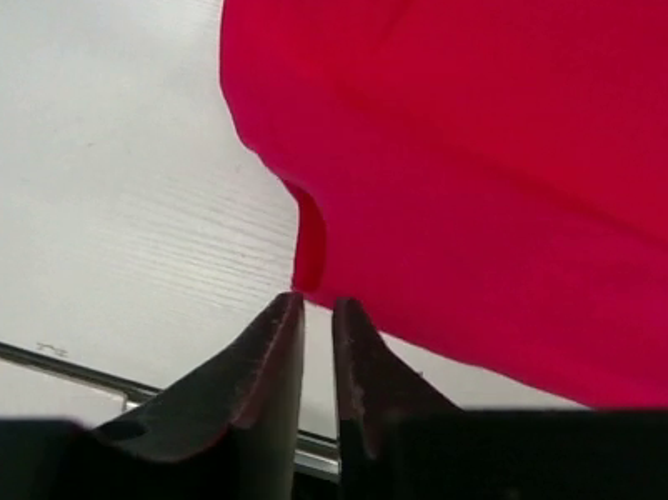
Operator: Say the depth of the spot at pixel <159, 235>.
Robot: About 394 millimeters.
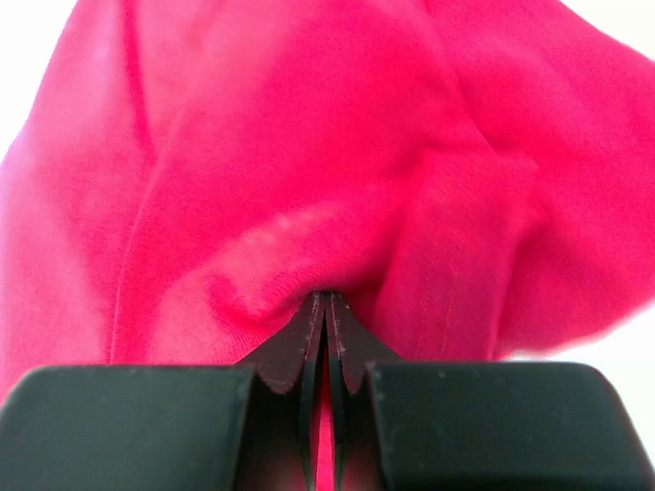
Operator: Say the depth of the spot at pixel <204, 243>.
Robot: About 145 millimeters.
